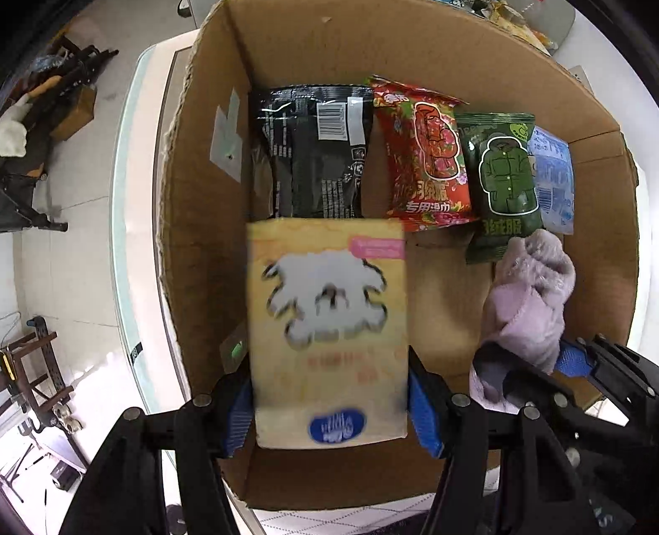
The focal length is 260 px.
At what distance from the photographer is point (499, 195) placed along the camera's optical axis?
0.488ft

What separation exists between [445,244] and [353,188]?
9.0cm

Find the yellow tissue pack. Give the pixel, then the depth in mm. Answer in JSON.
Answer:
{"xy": [327, 332], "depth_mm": 86}

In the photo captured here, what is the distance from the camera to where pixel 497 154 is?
5.63 inches

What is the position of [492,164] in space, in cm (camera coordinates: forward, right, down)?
(14.7, 11.7, -7.6)

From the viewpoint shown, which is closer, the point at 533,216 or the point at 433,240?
the point at 533,216

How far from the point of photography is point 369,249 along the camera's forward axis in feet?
0.30

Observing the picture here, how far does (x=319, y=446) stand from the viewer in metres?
0.08

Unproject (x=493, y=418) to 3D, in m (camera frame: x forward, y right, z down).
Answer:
(0.060, 0.054, 0.049)

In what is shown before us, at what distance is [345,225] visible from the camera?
8.9 centimetres

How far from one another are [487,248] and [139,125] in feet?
1.05

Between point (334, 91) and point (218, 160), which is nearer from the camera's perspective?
point (218, 160)

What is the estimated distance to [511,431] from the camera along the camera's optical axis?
5.3 cm

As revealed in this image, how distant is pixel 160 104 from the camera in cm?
16.2

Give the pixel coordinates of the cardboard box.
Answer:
(411, 44)

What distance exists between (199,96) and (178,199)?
46 millimetres

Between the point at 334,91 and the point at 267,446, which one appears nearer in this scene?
the point at 267,446

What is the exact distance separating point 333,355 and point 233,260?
8.1 centimetres

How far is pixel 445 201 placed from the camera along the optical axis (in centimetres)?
15.7
